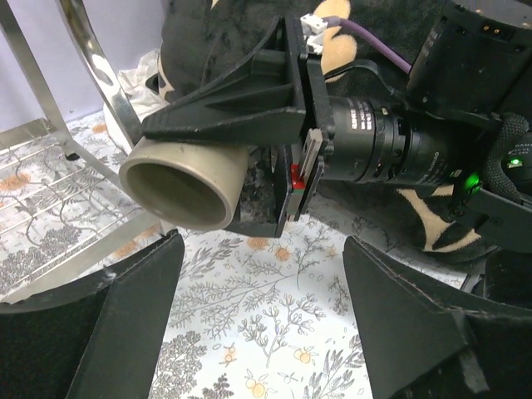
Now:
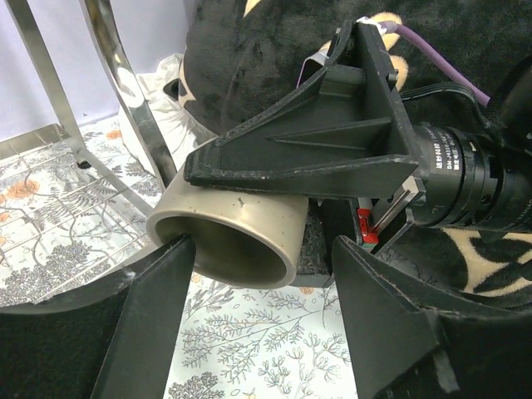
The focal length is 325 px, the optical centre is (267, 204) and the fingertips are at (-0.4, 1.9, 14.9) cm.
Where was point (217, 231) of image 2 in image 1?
[167, 175]
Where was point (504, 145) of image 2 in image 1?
[408, 108]
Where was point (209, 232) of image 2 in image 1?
[162, 177]
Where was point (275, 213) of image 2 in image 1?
[209, 158]
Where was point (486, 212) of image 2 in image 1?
[400, 165]
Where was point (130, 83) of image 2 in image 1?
[105, 69]
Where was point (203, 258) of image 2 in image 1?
[163, 205]
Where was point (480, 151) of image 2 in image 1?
[391, 115]
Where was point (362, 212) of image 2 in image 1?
[294, 167]
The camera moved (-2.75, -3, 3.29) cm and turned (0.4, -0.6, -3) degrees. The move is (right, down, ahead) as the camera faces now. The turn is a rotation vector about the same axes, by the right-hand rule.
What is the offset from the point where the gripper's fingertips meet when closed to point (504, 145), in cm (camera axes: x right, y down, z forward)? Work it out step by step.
In image 1: (408, 108)
Lens distortion: small
Without the rotation = (408, 108) rotated by (-0.4, 0.6, 3) degrees = (417, 118)
Parallax in x = 417 − 504 = -87 px
Pixels from centre = 417 − 267 = 150 px
Depth = (focal length × move right − pixels from centre × move ahead) / parallax = (325 × (-2.75) − 150 × 3.29) / (-87) = (-893.75 − 493.5) / (-87) = -1387.25 / (-87) = 15.9 cm
Right of the camera ≈ 11.8 cm
Down from the camera ≈ -3.0 cm
Offset = (right, down, depth) − fingertips = (11.8, -3.0, 15.9) − (-0.4, 1.9, 14.9) = (12.2, -4.9, 1.0) cm
Between the fingers? no
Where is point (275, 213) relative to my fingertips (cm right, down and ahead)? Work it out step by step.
In image 1: (209, 158)
Lens distortion: small
Without the rotation = (209, 158) rotated by (-0.4, 0.6, 3) degrees = (215, 158)
Parallax in x = 215 − 275 = -60 px
Pixels from centre = 215 − 267 = -52 px
Depth = (focal length × move right − pixels from centre × move ahead) / parallax = (325 × (-2.75) − (-52) × 3.29) / (-60) = (-893.75 − (-171.08)) / (-60) = -722.67 / (-60) = 12.0 cm
Right of the camera = (x − centre x) × depth / focal length = (275 − 267) × 12.0 / 325 = 0.3 cm
Down from the camera = (y − centre y) × depth / focal length = (213 − 204) × 12.0 / 325 = 0.3 cm
Offset = (right, down, depth) − fingertips = (0.3, 0.3, 12.0) − (-0.4, 1.9, 14.9) = (0.7, -1.6, -2.9) cm
Between the fingers? no
